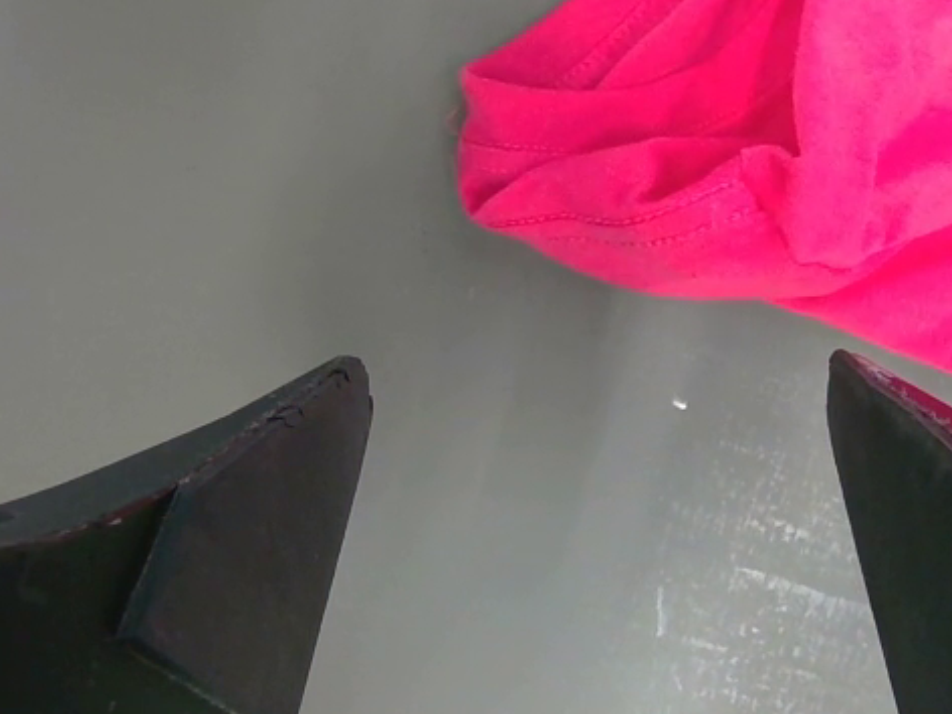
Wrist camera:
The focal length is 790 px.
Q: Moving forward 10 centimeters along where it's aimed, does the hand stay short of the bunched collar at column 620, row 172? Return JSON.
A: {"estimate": false}
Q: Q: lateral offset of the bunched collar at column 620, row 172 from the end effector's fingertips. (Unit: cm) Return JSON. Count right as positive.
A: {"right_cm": 0.6}
